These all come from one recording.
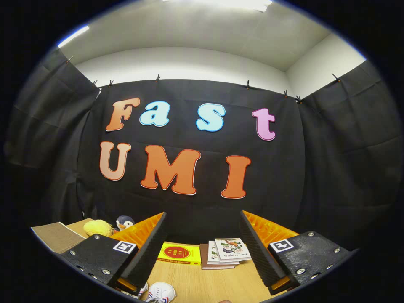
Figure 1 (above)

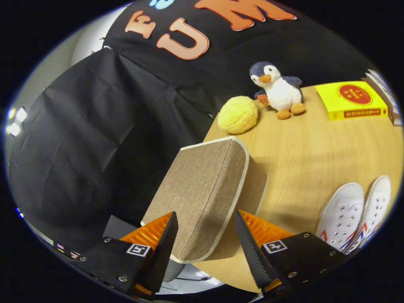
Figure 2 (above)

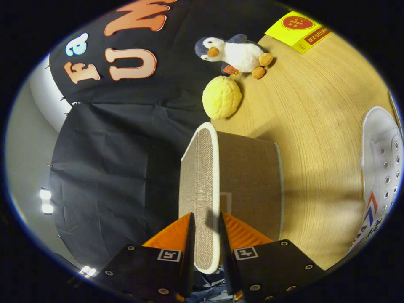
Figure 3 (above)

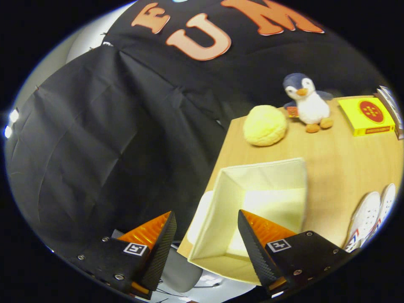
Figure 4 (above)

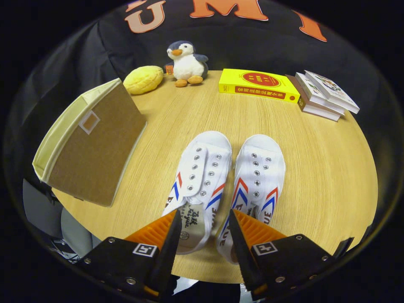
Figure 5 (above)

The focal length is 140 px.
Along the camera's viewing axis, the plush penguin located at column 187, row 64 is 39.3 cm out.
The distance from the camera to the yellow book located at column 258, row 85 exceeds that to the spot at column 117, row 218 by 13.8 cm.
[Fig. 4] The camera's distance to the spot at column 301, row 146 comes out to 37.7 cm.
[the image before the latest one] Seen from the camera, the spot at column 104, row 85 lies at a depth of 65.7 cm.
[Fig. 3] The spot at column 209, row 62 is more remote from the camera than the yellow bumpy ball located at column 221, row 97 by 19.2 cm.
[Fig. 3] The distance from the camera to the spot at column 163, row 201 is 90.9 cm.
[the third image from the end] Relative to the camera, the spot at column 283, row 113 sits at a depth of 26.0 cm.
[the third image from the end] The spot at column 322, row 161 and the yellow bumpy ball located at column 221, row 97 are 34.4 cm apart.
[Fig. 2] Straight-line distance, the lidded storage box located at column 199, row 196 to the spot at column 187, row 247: 9.9 cm.
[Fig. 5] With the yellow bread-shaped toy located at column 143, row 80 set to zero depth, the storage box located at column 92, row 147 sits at -23.7 cm.
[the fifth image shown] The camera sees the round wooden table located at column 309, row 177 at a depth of 21.0 cm.
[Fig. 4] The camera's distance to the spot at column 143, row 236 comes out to 8.2 cm.
